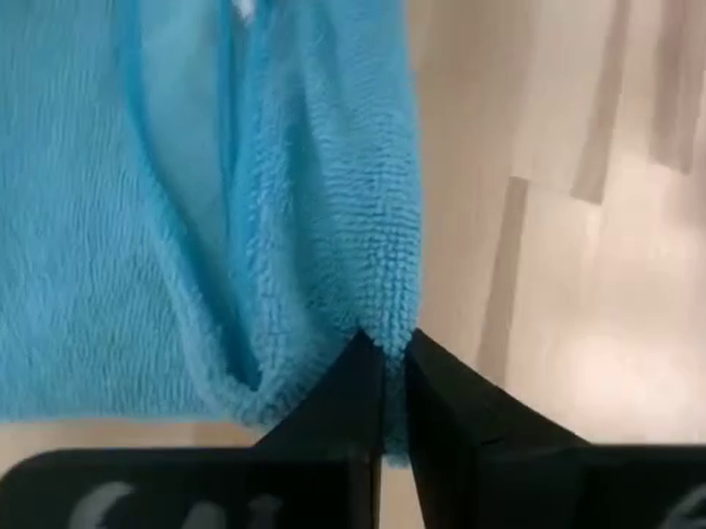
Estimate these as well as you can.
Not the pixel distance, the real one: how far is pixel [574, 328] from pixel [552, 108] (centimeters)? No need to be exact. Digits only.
8
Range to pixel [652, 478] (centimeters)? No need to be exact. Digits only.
4
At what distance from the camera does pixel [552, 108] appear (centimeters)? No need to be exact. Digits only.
18
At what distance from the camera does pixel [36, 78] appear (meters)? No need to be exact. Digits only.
0.12
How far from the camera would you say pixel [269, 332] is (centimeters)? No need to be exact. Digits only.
11
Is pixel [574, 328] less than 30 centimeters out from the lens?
Yes.
